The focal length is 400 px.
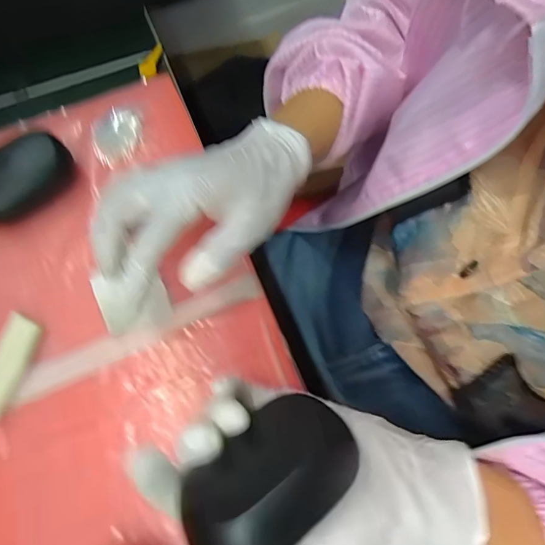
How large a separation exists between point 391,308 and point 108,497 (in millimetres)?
230

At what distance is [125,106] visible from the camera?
0.34 m

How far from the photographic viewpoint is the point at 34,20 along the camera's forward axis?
373mm

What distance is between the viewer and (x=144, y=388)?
10.92 inches

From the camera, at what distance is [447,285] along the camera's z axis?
8.36 inches

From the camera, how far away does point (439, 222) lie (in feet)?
0.74

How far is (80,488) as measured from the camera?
0.856 feet

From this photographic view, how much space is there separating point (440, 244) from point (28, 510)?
30.4 centimetres

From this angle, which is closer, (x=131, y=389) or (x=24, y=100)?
(x=131, y=389)

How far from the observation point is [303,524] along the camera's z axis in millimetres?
170

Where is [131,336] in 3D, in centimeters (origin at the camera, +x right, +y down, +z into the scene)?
(-10.2, 4.5, 28.4)

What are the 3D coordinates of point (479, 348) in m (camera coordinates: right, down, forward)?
(0.097, 0.035, 0.196)

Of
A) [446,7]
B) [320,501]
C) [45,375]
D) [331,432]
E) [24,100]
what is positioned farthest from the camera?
[24,100]

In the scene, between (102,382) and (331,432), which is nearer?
(331,432)

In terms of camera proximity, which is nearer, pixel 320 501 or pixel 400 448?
pixel 320 501

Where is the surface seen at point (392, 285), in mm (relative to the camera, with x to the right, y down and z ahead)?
(89, 9, 305)

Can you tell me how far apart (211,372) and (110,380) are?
71mm

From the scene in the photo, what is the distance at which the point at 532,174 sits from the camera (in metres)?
0.19

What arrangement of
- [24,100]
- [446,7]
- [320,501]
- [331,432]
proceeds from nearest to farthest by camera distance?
[320,501] < [331,432] < [446,7] < [24,100]

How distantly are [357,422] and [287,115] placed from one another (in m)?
0.22

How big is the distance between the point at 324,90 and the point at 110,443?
0.945 feet

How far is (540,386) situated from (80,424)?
267 millimetres

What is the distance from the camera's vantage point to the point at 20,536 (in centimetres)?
25.4
